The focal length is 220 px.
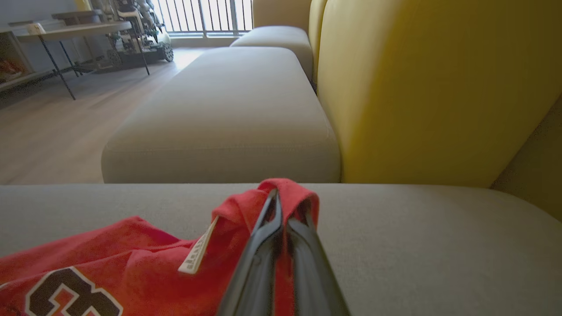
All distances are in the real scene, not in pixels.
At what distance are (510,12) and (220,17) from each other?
321.3 cm

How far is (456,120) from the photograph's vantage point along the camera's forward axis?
0.343 m

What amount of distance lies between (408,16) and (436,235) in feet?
0.988

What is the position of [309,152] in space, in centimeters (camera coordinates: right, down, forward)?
(6.5, -1.0, 50.5)

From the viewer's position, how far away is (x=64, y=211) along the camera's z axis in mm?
277

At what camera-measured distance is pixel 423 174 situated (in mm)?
410

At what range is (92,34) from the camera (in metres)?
1.470

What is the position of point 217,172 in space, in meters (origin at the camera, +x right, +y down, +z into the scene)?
(-0.147, 0.036, 0.500)

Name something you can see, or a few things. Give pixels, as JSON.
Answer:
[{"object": "small white label", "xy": [196, 254]}]

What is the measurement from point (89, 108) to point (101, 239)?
66.74 inches

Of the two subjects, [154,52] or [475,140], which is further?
[154,52]

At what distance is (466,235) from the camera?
262 millimetres

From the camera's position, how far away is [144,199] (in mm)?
299

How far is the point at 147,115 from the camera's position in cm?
56.5

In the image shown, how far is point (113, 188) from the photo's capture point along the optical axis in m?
0.321

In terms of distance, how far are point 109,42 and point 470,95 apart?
286.5cm

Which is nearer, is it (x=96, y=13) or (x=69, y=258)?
(x=69, y=258)

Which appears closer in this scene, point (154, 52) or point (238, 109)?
point (238, 109)
